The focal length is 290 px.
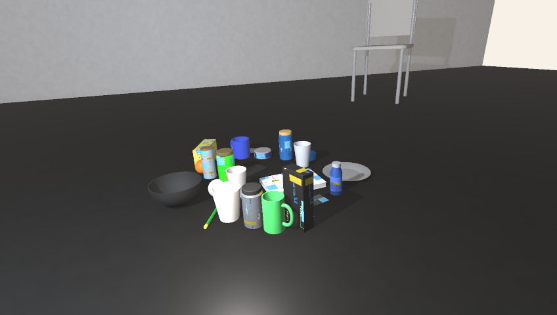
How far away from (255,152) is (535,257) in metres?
1.042

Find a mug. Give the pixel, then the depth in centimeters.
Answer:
[240,147], 138.9 centimeters

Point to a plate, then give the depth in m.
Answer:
(350, 171), 1.208 m

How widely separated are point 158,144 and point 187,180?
709 mm

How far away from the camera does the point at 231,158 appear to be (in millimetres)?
1130

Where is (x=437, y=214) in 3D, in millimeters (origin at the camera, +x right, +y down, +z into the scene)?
(486, 176, 891)

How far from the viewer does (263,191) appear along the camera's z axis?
109.1 centimetres

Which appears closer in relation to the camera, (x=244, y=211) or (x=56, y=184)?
(x=244, y=211)

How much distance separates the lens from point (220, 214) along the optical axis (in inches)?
35.40

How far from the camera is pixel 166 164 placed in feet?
4.582

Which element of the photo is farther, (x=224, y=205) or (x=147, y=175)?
(x=147, y=175)

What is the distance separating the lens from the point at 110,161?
1.477 metres

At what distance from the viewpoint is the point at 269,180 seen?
1.128 meters

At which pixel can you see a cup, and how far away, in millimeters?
[302,153], 1246 millimeters

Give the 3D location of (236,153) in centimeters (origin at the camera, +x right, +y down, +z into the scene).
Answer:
(-20.5, -1.7, 140.7)

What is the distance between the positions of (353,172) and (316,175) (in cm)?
16.3

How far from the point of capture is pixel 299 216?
83.4cm

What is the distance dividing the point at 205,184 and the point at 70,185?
1.909 ft

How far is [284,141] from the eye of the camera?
132.4cm

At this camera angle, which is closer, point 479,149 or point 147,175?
point 147,175
